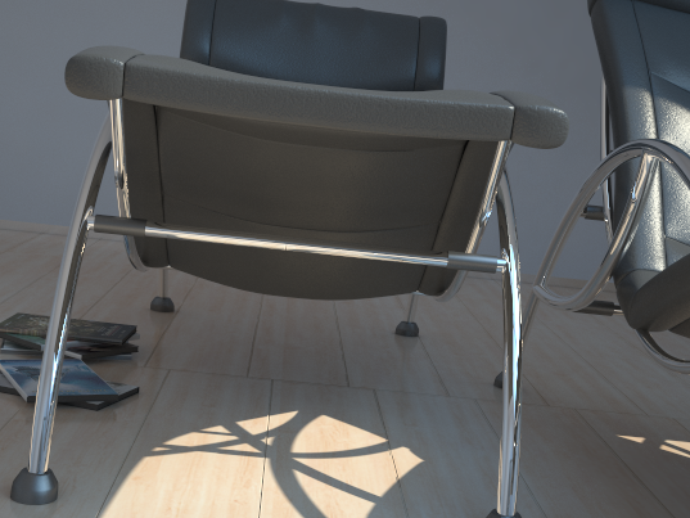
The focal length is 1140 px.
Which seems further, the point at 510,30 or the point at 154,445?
the point at 510,30

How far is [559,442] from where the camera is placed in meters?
2.48

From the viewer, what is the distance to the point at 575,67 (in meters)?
5.00

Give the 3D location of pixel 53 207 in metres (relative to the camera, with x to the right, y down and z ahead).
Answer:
(-1.27, -0.22, 4.99)

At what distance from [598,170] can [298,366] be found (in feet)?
3.36

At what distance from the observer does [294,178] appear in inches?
81.7

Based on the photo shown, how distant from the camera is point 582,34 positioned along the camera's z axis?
4.98 metres

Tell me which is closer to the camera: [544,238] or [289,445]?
[289,445]

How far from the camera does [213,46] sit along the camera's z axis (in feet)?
10.2

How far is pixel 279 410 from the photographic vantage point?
2.49 m

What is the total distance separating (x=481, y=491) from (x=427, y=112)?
919mm

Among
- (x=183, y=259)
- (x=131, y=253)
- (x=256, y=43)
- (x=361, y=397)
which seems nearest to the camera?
(x=131, y=253)

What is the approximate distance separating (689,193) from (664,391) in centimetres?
98

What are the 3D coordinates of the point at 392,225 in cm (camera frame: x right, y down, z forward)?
(9, -6, 224)

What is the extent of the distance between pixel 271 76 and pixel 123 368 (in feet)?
3.00

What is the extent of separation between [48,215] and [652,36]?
3173 millimetres

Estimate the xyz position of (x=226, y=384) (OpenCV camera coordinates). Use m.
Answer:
(-0.28, 0.30, 2.67)

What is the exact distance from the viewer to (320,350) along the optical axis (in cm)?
318

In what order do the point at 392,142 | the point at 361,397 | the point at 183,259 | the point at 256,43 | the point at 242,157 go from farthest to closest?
the point at 256,43 → the point at 361,397 → the point at 183,259 → the point at 242,157 → the point at 392,142

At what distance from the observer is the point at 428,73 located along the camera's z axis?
10.3ft

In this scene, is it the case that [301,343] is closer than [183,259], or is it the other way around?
[183,259]

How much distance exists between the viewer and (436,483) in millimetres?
2097

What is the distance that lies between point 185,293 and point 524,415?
5.05 feet
